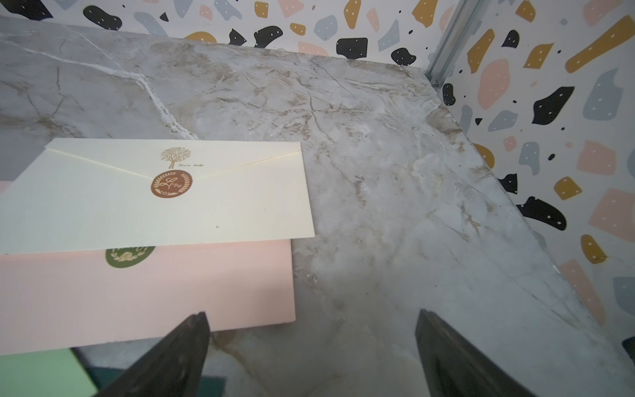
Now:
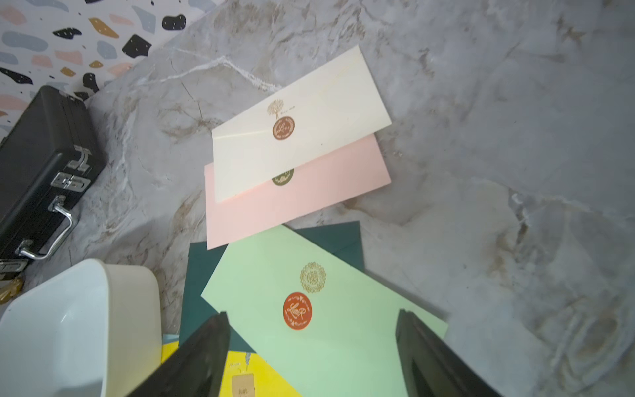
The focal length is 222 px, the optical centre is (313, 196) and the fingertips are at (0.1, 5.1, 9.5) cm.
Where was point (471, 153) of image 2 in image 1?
[394, 308]
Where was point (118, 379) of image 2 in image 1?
out of view
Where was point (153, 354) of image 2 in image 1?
out of view
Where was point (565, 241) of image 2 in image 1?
out of view
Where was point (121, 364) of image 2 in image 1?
out of view
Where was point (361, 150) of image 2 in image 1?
[268, 255]
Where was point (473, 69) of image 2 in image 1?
[400, 215]
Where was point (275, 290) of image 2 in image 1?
out of view
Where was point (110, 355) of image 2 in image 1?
out of view
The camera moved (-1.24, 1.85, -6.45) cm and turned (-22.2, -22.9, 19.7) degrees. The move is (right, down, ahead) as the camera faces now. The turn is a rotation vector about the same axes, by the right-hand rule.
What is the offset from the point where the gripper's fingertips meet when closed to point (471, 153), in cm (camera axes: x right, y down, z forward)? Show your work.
Match in image 1: (394, 308)
Lens distortion: small
Corrected for the turn = (394, 308) rotated by (22.2, 22.9, -19.7) degrees = (530, 176)
Disparity in x = 530 - 471 = 59 px
Pixels from centre = 530 - 313 = 217 px
Depth = (focal length × move right - pixels from centre × move ahead) / disparity = (222 × (-1.24) - 217 × (-6.45)) / 59 = (-275.28 - (-1399.65)) / 59 = 1124.37 / 59 = 19.1 cm
Right of the camera ≈ 13.6 cm
Down from the camera ≈ -3.5 cm
From the fingertips = (right, down, depth) - fingertips = (13.6, -3.5, 19.1) - (0.1, 5.1, 9.5) = (13.5, -8.6, 9.6) cm
Between the fingers? no
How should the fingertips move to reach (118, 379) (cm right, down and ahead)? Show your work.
Match in image 1: out of view, so can't triangulate
Depth by eye ≈ 21.2 cm
Right of the camera ≈ -18.6 cm
Down from the camera ≈ 16.3 cm
From the fingertips = (right, down, depth) - fingertips = (-18.6, 16.3, 21.2) - (0.1, 5.1, 9.5) = (-18.7, 11.2, 11.7) cm
Between the fingers? no
